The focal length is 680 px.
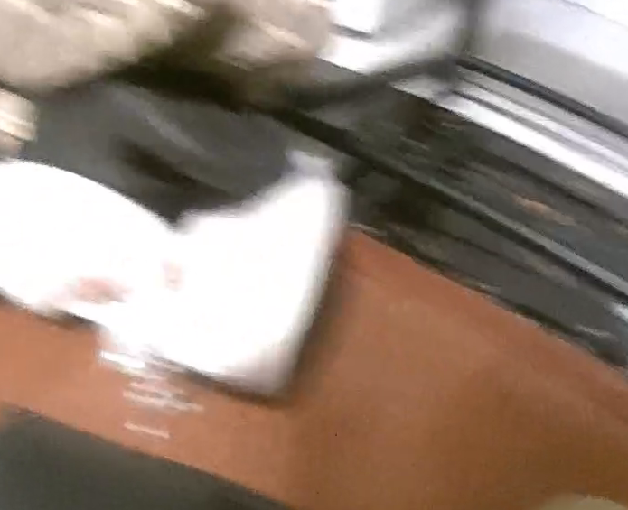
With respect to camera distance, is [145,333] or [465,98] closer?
[145,333]

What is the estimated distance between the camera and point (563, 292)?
0.431 m

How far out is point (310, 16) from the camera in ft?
1.030

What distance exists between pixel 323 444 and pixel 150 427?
8.0 centimetres

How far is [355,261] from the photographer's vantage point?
0.419 meters

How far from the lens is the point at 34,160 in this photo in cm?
33.4

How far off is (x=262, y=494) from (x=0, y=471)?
122 millimetres

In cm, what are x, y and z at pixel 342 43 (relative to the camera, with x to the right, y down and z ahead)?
(2.7, -26.9, 82.2)

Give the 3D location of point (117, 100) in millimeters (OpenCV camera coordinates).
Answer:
(-88, -70, 284)

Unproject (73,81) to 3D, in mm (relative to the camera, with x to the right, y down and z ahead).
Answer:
(-115, -86, 299)

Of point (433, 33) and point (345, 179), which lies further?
point (433, 33)

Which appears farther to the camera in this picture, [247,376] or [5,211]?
[5,211]

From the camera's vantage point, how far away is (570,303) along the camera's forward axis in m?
0.419

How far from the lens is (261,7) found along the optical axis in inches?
12.64

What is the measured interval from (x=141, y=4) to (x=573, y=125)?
530mm

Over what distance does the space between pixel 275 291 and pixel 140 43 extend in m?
0.122

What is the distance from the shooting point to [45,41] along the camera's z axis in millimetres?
288

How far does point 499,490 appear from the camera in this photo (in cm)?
28.6

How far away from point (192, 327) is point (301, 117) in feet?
0.720

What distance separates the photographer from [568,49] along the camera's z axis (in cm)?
109.0

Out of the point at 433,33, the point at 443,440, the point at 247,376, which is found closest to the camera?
the point at 247,376

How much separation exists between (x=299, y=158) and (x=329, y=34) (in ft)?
0.211

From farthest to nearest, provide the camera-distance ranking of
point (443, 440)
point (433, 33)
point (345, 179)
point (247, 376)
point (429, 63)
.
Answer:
point (433, 33), point (429, 63), point (345, 179), point (443, 440), point (247, 376)
